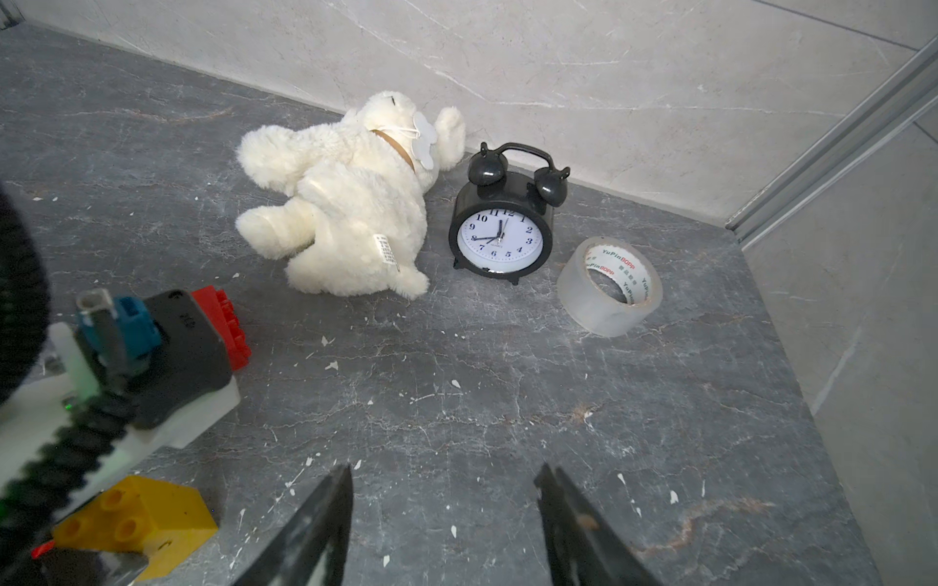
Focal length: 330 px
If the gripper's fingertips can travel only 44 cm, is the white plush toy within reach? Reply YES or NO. YES
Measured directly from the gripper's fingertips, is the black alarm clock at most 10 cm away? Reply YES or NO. NO
